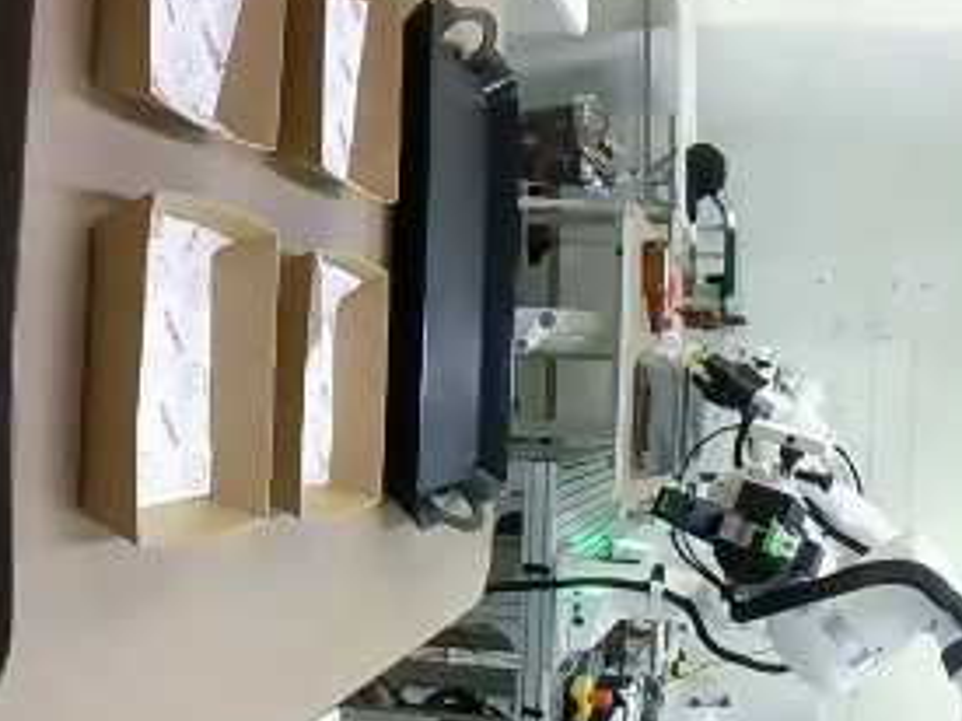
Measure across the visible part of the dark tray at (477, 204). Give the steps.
Physical span ≈ 41.4 cm
Edges: (448, 522), (462, 12)
Apparent span = sqrt((462 - 448)^2 + (522 - 12)^2) = 510 px
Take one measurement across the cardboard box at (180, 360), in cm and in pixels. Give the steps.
Physical span ≈ 15.6 cm
Edges: (174, 542), (187, 199)
Apparent span = sqrt((187 - 174)^2 + (542 - 199)^2) = 343 px
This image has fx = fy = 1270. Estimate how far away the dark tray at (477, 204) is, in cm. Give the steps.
Distance from the camera = focal length * physical span / apparent span = 1270 * 41.4 / 510 = 103.1 cm
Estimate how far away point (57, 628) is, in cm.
50.1
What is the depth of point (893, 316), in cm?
433.5
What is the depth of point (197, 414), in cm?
60.9
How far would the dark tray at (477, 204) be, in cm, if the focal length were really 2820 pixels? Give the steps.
Distance from the camera = focal length * physical span / apparent span = 2820 * 41.4 / 510 = 228.9 cm
